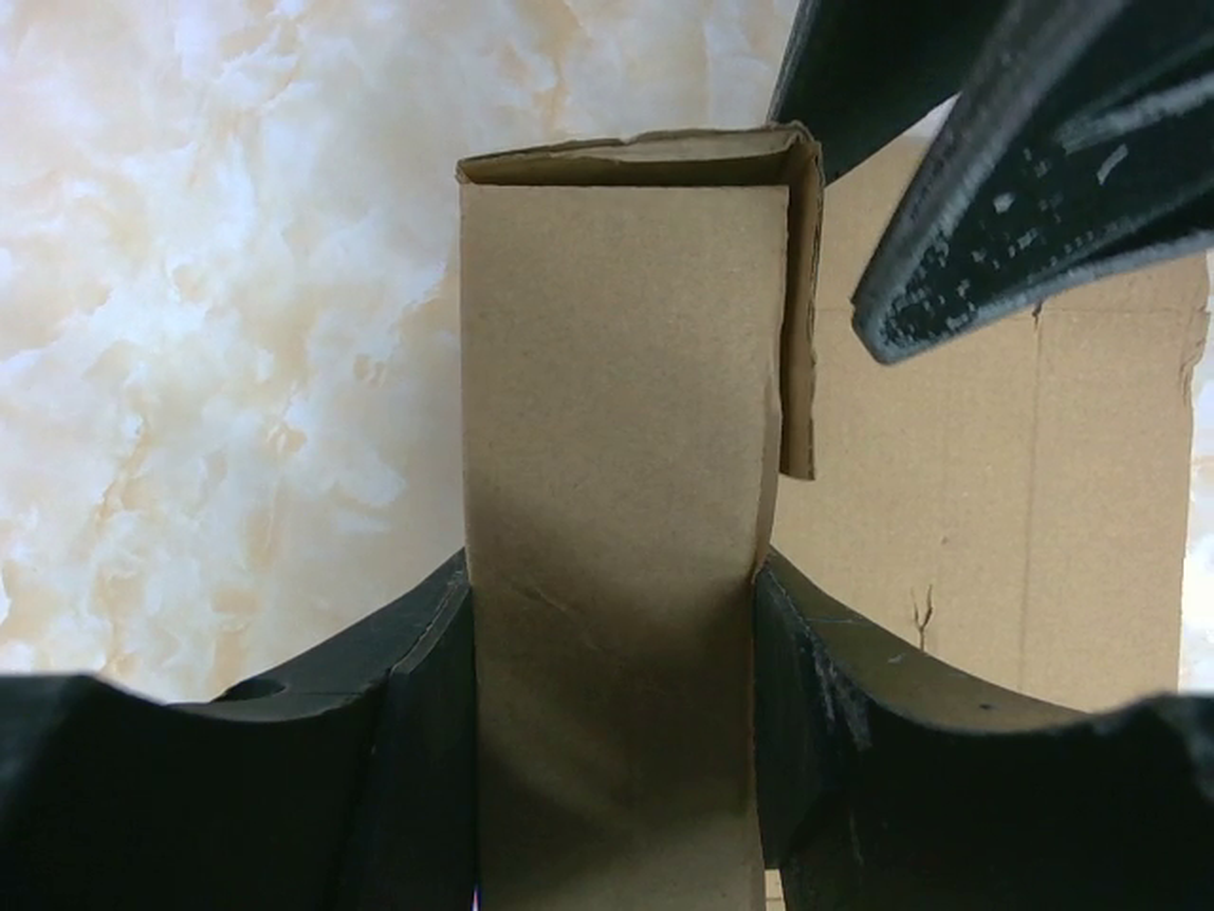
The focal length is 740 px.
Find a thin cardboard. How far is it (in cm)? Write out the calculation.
Pixel: (626, 308)
Endpoints: (467, 520), (771, 520)
Size in pixels = 771 - 467 = 304 px
Actual size ≈ 4.6 cm
Depth = focal length × actual size / size in pixels = 740 × 4.6 / 304 = 11.2 cm
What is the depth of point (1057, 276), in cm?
9.8
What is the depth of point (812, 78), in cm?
12.2
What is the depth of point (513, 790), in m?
0.113
